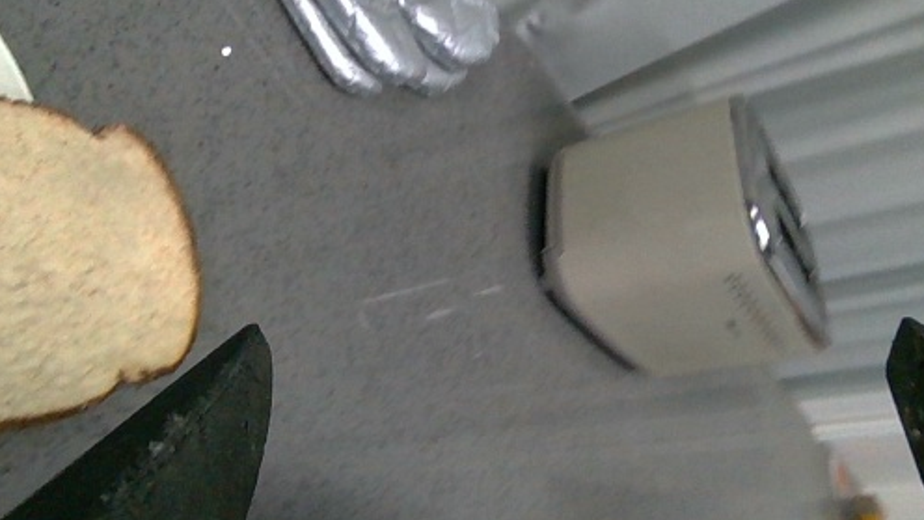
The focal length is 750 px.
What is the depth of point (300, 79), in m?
0.412
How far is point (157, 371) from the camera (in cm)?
25.2
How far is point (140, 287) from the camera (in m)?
0.256
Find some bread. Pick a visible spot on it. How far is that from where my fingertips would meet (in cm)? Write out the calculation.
Where the fingertips would meet: at (577, 343), depth ≈ 10.2 cm
Bread: at (19, 256), depth ≈ 22.8 cm
Ahead = object depth − fingertip depth = 22.8 − 10.2 = 12.6 cm
Right of the fingertips ≈ -16.0 cm
Down from the fingertips ≈ -0.4 cm
Total distance = √(ahead² + right² + down²) = √(12.6² + (-16.0)² + (-0.4)²) = 20.4 cm
